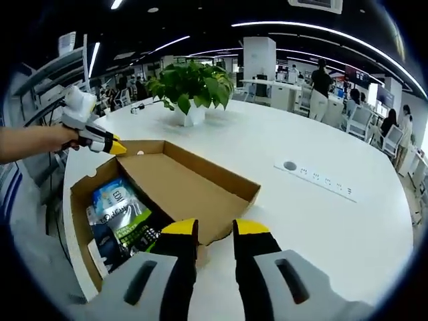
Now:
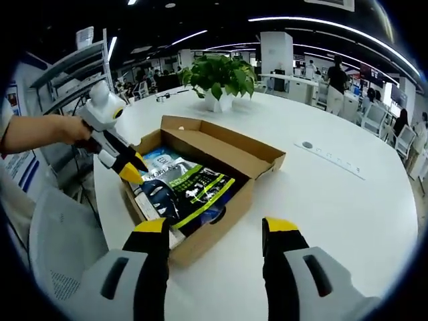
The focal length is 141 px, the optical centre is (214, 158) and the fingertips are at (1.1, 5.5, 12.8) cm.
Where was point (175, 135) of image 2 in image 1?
[127, 167]
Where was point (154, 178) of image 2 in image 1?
[105, 222]
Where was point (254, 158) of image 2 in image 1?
[223, 191]
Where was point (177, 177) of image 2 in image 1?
[125, 225]
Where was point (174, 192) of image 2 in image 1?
[119, 246]
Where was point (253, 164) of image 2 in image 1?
[223, 203]
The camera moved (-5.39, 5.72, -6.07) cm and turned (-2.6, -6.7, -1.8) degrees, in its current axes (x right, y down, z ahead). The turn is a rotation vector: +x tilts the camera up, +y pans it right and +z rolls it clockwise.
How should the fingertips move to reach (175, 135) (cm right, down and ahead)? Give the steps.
Same point in image 1: (127, 167)
Lens distortion: too large to triangulate
Estimated depth ≈ 33.0 cm
Right of the camera ≈ -9.5 cm
Down from the camera ≈ -5.5 cm
From the fingertips = (right, down, depth) - fingertips = (-9.5, -5.5, 33.0) - (1.1, 5.5, 12.8) = (-10.6, -11.0, 20.2) cm
If I closed now, would that point be between the fingertips? no
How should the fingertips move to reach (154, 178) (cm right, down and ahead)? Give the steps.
Same point in image 1: (105, 222)
Lens distortion: too large to triangulate
Estimated depth ≈ 25.8 cm
Right of the camera ≈ -11.8 cm
Down from the camera ≈ 3.9 cm
From the fingertips = (right, down, depth) - fingertips = (-11.8, 3.9, 25.8) - (1.1, 5.5, 12.8) = (-12.9, -1.6, 13.0) cm
If I closed now, would that point be between the fingertips? no
